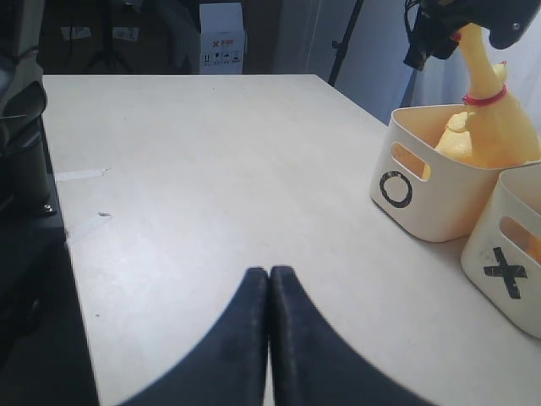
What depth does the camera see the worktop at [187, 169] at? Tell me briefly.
About 67.1 cm from the camera.

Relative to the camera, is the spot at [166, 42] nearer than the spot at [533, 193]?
No

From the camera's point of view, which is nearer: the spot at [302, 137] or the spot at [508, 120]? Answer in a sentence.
The spot at [508, 120] is closer.

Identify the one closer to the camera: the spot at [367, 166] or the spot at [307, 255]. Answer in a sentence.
The spot at [307, 255] is closer.

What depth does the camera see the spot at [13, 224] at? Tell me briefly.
Looks like 50.8 cm.

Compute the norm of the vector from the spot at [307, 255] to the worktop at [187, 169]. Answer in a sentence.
They're about 24.8 cm apart.

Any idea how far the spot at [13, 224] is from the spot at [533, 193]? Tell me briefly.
Around 69.3 cm, point to point.

